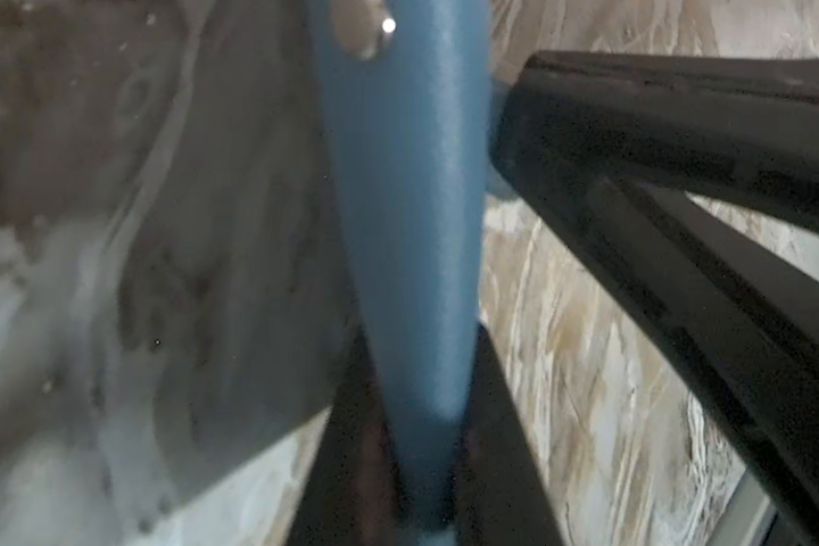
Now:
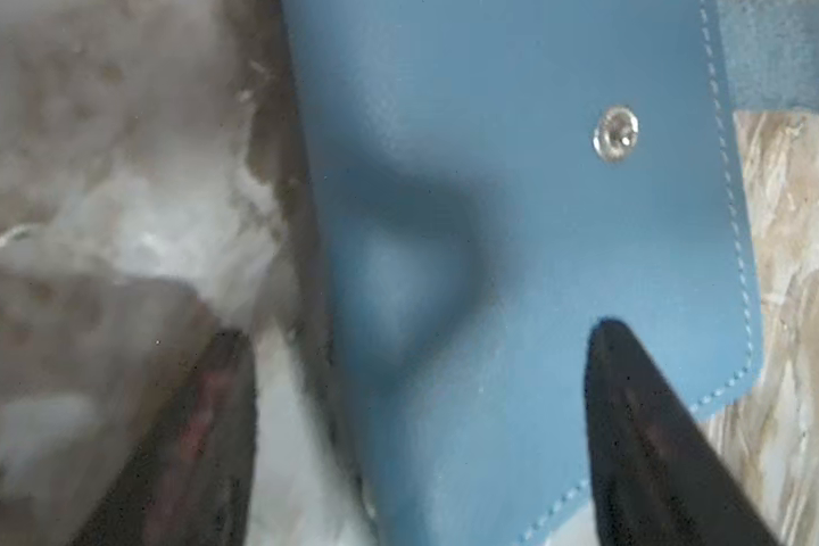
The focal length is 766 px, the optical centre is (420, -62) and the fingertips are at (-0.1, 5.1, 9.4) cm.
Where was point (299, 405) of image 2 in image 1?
[63, 462]
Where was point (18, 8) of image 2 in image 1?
out of view
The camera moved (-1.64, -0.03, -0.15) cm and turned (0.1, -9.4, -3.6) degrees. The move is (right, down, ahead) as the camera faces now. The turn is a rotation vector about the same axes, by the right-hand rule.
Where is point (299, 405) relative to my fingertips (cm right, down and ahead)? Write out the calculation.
In image 1: (63, 462)
Lens distortion: small
With the camera's turn undone = (63, 462) rotated by (-0.1, 9.4, 3.6) degrees = (176, 413)
Shift in x = 176 - 299 = -123 px
Pixels from centre = 176 - 420 = -244 px
Depth = (focal length * move right - pixels from centre * move ahead) / shift = (766 * (-1.64) - (-244) * (-0.15)) / (-123) = (-1256.24 - 36.6) / (-123) = -1292.84 / (-123) = 10.5 cm
Right of the camera: about -1.7 cm
Down from the camera: about 5.9 cm
From the fingertips = (right, down, depth) - fingertips = (-1.7, 5.9, 10.5) - (-0.1, 5.1, 9.4) = (-1.6, 0.8, 1.1) cm
Is that point where the fingertips would close? maybe
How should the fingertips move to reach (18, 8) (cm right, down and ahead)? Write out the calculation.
In image 1: out of view, so can't triangulate
Depth: about 8.3 cm
Right of the camera = (x - centre x) * depth / focal length = (18 - 420) * 8.3 / 766 = -4.4 cm
Down from the camera = (y - centre y) * depth / focal length = (8 - (-62)) * 8.3 / 766 = 0.8 cm
From the fingertips = (right, down, depth) - fingertips = (-4.4, 0.8, 8.3) - (-0.1, 5.1, 9.4) = (-4.3, -4.3, -1.1) cm
Is that point where the fingertips would close? no
